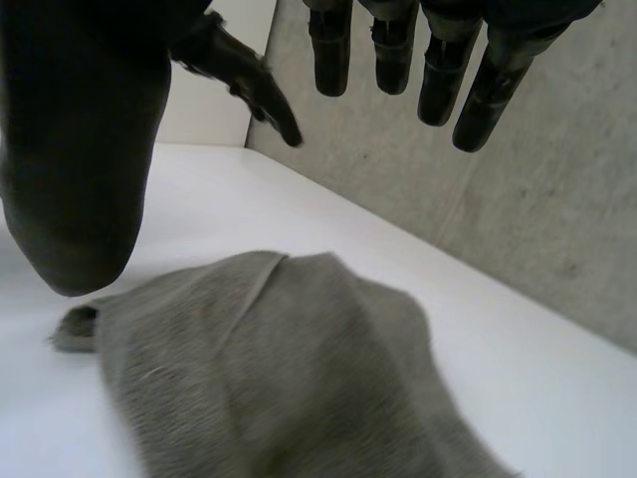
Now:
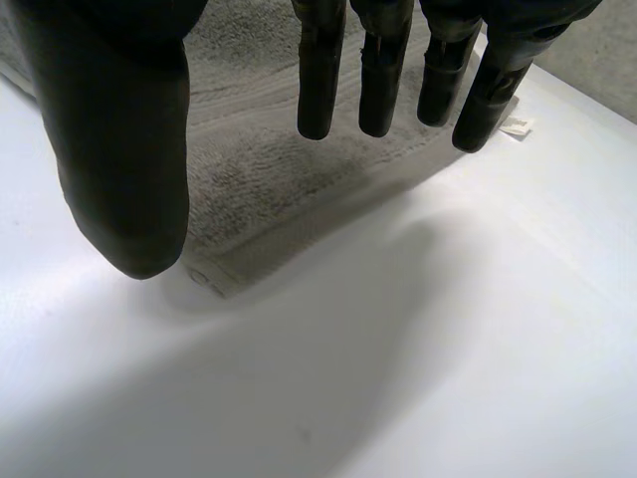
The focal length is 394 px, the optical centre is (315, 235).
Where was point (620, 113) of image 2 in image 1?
[538, 301]
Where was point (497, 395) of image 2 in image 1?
out of view
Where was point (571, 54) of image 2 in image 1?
[482, 248]
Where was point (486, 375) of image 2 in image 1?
out of view
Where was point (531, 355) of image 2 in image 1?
out of view
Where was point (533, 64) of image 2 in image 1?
[451, 256]
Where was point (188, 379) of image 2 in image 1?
out of view
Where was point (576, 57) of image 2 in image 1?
[486, 251]
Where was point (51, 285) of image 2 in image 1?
out of view
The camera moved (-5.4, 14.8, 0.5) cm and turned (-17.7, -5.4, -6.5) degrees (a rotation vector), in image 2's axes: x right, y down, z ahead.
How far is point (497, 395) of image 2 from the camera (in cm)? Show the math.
In image 1: out of view, so can't triangulate
Depth by eye ≈ 24.6 cm
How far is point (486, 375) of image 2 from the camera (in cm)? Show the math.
In image 1: out of view, so can't triangulate
Depth by eye ≈ 25.2 cm
